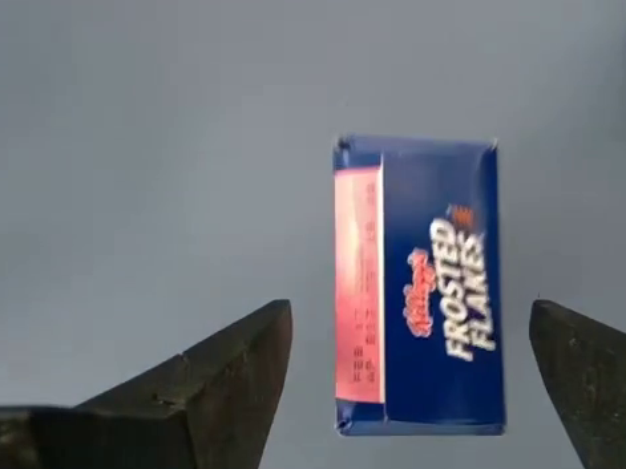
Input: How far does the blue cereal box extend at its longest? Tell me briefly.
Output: Best guess, 2.7 inches.
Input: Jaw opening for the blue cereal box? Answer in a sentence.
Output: It measures about 1.5 inches.
